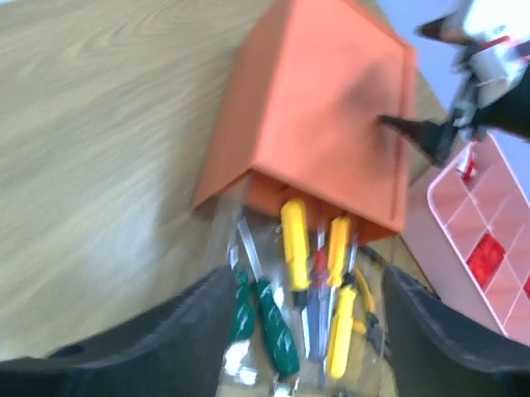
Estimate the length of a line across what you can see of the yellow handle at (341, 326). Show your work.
Physical span ≈ 8.6 cm
Edge pixels: (334, 377), (348, 285)
Span in pixels = √((348 − 334)² + (377 − 285)²) = 93 px
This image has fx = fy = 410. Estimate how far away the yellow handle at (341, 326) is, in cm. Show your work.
Distance from the camera = focal length × physical span ÷ span in pixels = 410 × 8.6 ÷ 93 = 37.9 cm
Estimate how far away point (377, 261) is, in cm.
55.5
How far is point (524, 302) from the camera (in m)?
0.646
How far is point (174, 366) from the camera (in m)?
0.087
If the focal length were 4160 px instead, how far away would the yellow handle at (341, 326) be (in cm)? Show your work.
Distance from the camera = focal length × physical span ÷ span in pixels = 4160 × 8.6 ÷ 93 = 384.7 cm
